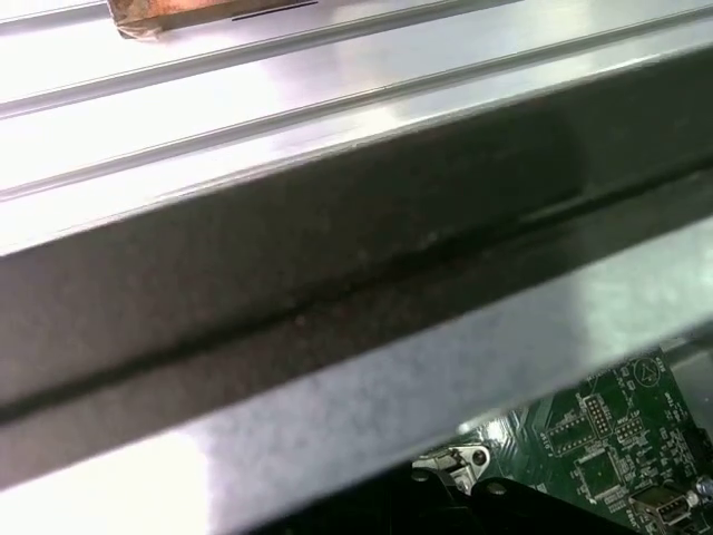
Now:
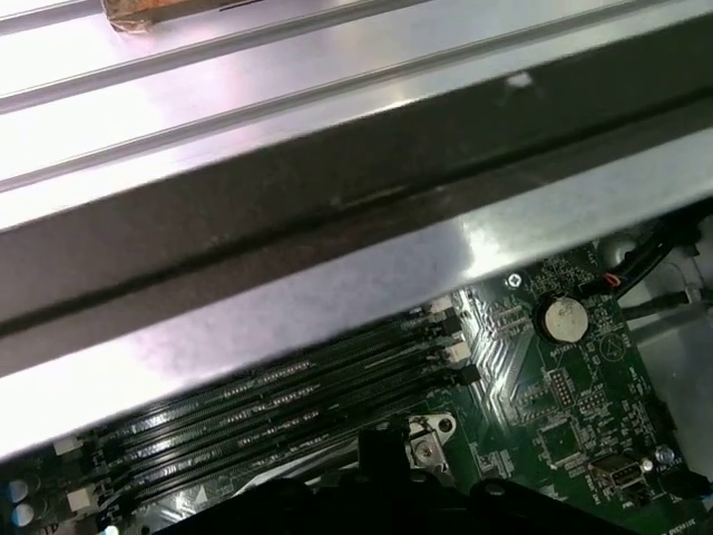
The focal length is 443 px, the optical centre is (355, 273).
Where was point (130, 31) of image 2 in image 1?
[139, 38]
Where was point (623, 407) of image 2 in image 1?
[661, 435]
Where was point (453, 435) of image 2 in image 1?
[488, 468]
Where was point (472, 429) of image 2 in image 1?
[507, 461]
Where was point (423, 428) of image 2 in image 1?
[457, 461]
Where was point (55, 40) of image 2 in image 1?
[57, 46]
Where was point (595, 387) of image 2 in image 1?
[631, 414]
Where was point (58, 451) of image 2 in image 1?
hidden
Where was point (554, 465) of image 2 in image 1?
[593, 499]
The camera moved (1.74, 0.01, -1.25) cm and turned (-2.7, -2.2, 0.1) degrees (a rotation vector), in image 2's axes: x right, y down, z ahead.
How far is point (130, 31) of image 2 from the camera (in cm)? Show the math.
Match in image 1: (139, 38)
Lens distortion: small
Without the rotation = (139, 38) rotated by (2.7, 2.2, -0.1) degrees = (154, 15)
Parallax in x = 154 - 130 = 24 px
Pixels from centre = 154 - 355 = -201 px
Depth = (focal length * move right - pixels from centre * move ahead) / parallax = (443 * 1.74 - (-201) * (-1.25)) / 24 = (770.82 - 251.25) / 24 = 519.57 / 24 = 21.6 cm
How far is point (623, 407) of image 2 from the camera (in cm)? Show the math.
Match in image 1: (661, 435)
Lens distortion: small
Without the rotation = (661, 435) rotated by (2.7, 2.2, -0.1) degrees = (682, 415)
Parallax in x = 682 - 623 = 59 px
Pixels from centre = 682 - 355 = 327 px
Depth = (focal length * move right - pixels from centre * move ahead) / parallax = (443 * 1.74 - 327 * (-1.25)) / 59 = (770.82 - (-408.75)) / 59 = 1179.57 / 59 = 20.0 cm
